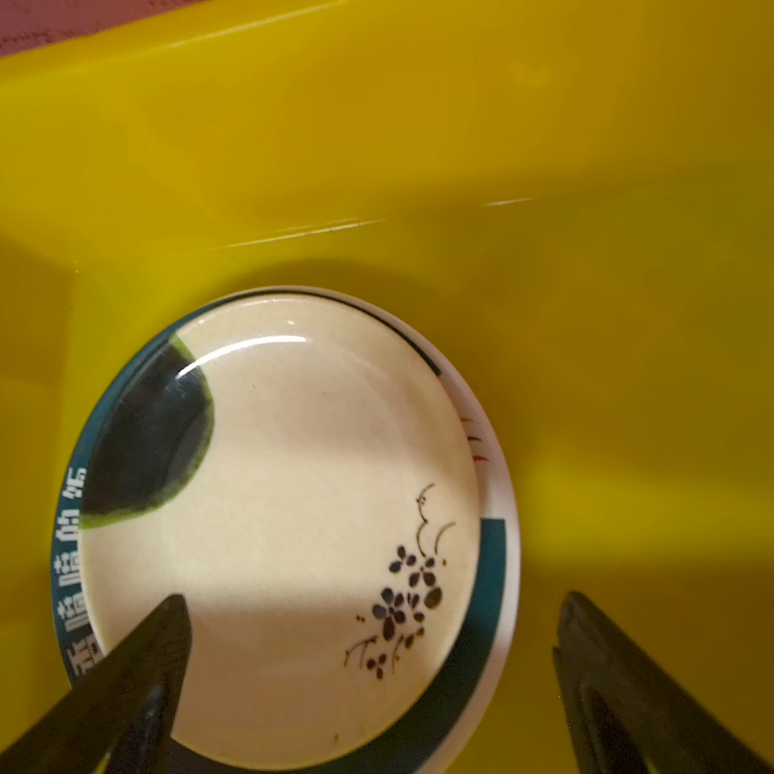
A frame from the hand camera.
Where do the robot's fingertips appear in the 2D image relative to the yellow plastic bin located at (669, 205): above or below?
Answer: The robot's fingertips appear below the yellow plastic bin located at (669, 205) in the 2D image.
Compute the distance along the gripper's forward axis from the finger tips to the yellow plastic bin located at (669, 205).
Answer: Close to 12.3 centimeters.
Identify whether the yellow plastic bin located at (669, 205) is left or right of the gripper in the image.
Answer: Confirmed: right.
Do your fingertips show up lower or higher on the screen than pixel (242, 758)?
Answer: In the 2D image, the fingertips appear higher than pixel (242, 758).
